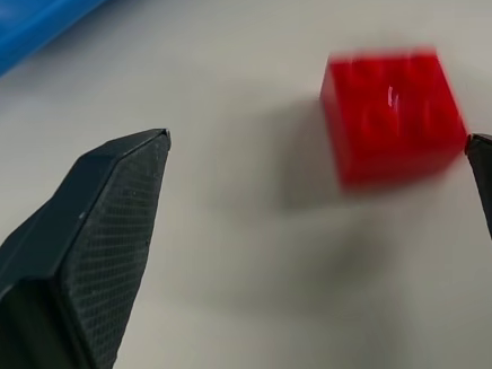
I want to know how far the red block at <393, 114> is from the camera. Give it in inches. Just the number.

4.6

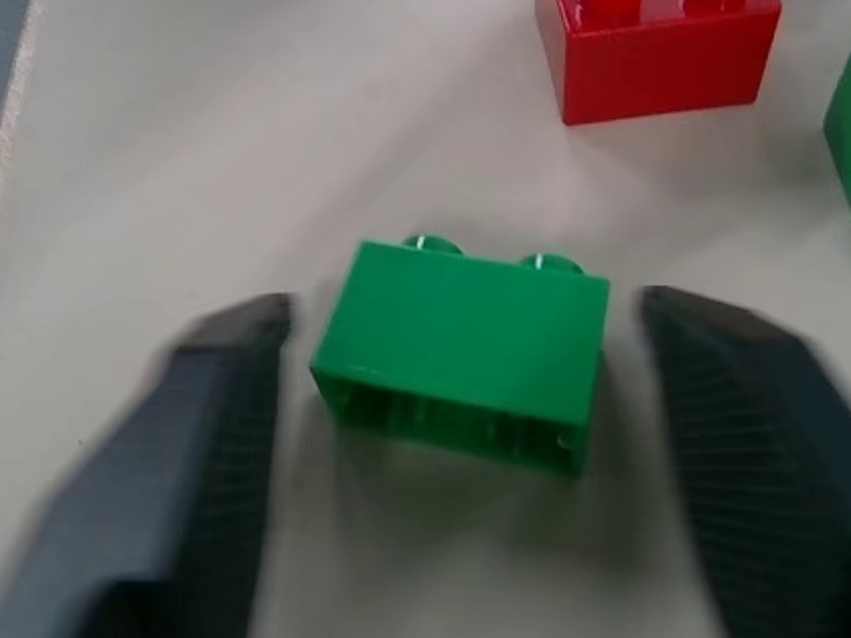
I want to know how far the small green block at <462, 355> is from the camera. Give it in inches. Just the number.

3.6

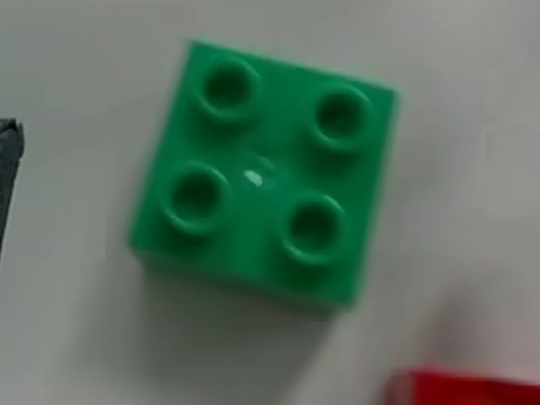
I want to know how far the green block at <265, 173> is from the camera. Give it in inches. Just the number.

4.4

